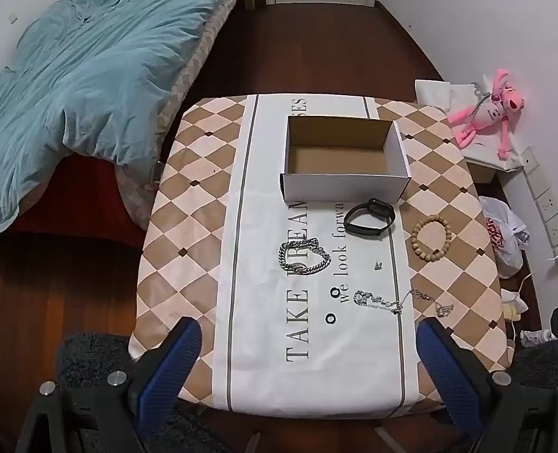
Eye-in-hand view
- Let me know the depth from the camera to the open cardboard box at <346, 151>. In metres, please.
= 0.470
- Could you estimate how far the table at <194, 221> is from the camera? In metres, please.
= 0.425
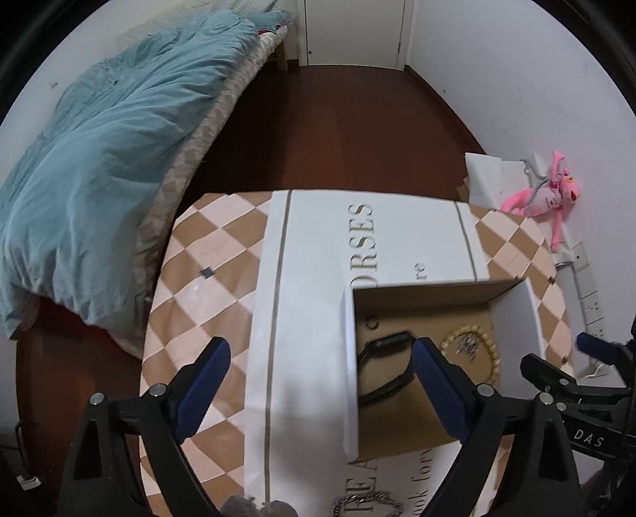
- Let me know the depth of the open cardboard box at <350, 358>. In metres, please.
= 0.149
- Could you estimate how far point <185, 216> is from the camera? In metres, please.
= 0.291
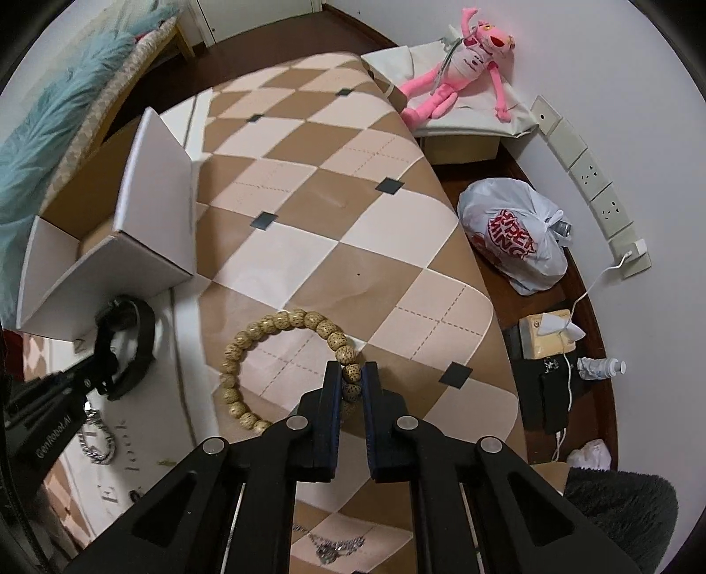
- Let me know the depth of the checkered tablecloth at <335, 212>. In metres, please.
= 0.161
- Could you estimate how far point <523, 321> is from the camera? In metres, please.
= 0.511
